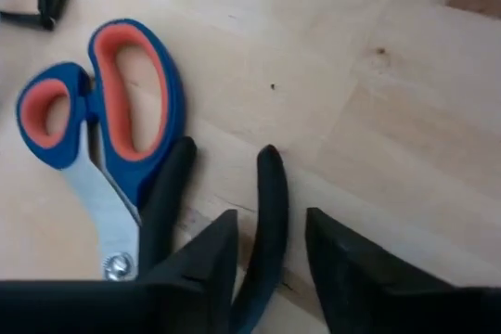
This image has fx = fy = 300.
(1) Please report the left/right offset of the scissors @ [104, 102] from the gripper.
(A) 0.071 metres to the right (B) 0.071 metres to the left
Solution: B
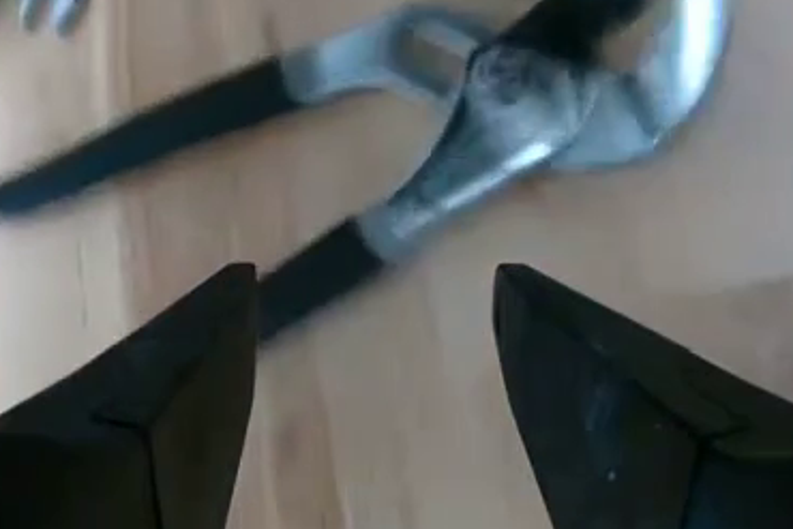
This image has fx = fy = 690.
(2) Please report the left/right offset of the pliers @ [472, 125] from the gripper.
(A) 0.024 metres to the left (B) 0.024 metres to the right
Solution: B
